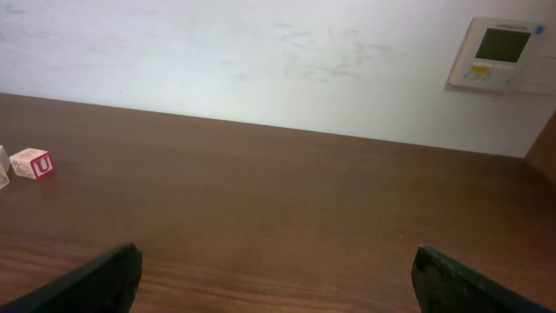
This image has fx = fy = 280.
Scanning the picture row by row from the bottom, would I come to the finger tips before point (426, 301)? no
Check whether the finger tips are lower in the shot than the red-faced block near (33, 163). yes
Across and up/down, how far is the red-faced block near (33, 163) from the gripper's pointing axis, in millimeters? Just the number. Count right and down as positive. -324, 92
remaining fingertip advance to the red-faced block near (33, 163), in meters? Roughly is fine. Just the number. 0.26
